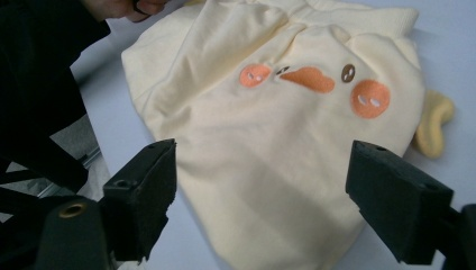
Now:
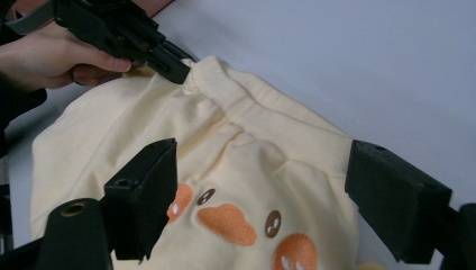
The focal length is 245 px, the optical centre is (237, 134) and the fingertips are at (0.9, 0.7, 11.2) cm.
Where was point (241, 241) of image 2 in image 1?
[321, 90]
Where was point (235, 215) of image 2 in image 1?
[313, 73]
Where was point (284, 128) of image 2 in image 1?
[346, 16]
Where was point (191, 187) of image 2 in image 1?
[268, 67]
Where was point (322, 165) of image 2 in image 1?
[385, 33]
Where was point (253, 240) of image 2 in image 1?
[331, 87]
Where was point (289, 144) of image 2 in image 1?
[352, 26]
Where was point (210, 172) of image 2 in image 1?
[282, 57]
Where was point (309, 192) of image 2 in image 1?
[376, 53]
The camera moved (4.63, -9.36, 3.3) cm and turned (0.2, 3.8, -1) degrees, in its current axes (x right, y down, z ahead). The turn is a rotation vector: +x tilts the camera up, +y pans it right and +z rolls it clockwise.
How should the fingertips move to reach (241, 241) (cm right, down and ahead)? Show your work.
In image 1: (321, 90)
Lens distortion: small
Corrected for the turn = (321, 90) rotated by (-0.2, -3.8, 1) degrees = (304, 93)
Parallax in y = 93 - 241 = -148 px
Pixels from centre = 93 - 134 = -41 px
Depth = (focal length * move down - pixels from centre * move ahead) / parallax = (245 * (-9.36) - (-41) * 3.3) / (-148) = (-2293.2 - (-135.3)) / (-148) = -2157.9 / (-148) = 14.6 cm
Right of the camera = (x - centre x) * depth / focal length = (241 - 237) * 14.6 / 245 = 0.2 cm
Down from the camera = (y - centre y) * depth / focal length = (241 - 134) * 14.6 / 245 = 6.4 cm
Offset = (right, down, depth) - fingertips = (0.2, 6.4, 14.6) - (0.9, 0.7, 11.2) = (-0.7, 5.7, 3.4) cm
Between the fingers? no
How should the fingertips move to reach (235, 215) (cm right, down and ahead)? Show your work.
In image 1: (313, 73)
Lens distortion: small
Corrected for the turn = (313, 73) rotated by (-0.2, -3.8, 1) degrees = (296, 76)
Parallax in y = 76 - 215 = -139 px
Pixels from centre = 76 - 134 = -58 px
Depth = (focal length * move down - pixels from centre * move ahead) / parallax = (245 * (-9.36) - (-58) * 3.3) / (-139) = (-2293.2 - (-191.4)) / (-139) = -2101.8 / (-139) = 15.1 cm
Right of the camera = (x - centre x) * depth / focal length = (235 - 237) * 15.1 / 245 = -0.1 cm
Down from the camera = (y - centre y) * depth / focal length = (215 - 134) * 15.1 / 245 = 5.0 cm
Offset = (right, down, depth) - fingertips = (-0.1, 5.0, 15.1) - (0.9, 0.7, 11.2) = (-1.0, 4.3, 3.9) cm
Between the fingers? no
